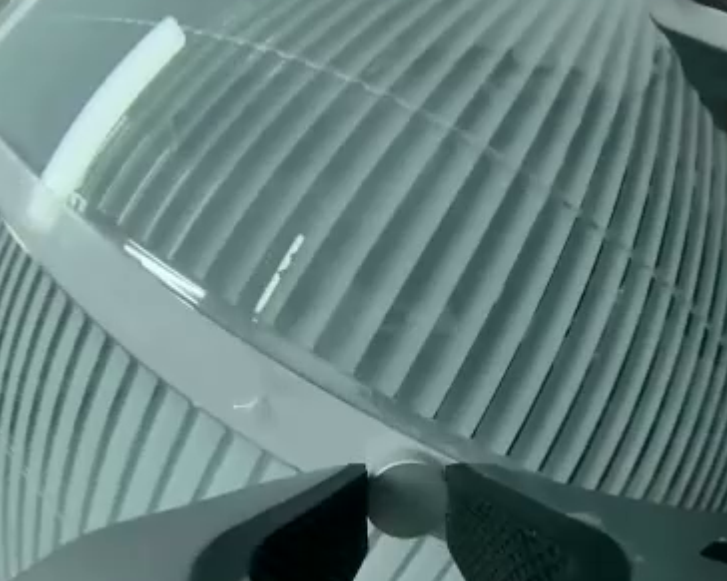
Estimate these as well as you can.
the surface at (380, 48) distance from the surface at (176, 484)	0.29 meters.
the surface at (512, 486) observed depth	0.06 meters.
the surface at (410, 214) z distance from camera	0.15 meters.
